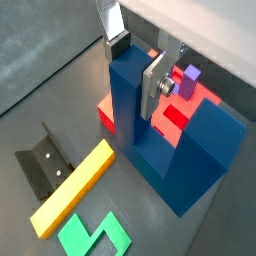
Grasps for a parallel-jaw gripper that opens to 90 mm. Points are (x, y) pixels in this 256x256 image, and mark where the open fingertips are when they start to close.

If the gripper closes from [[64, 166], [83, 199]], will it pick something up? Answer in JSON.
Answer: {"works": false, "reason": "blocked"}

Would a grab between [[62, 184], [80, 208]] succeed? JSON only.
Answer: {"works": true}

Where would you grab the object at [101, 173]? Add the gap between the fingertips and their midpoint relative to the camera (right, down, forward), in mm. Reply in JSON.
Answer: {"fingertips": [[57, 183], [78, 218]], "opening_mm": 82, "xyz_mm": [-131, 124, 355]}

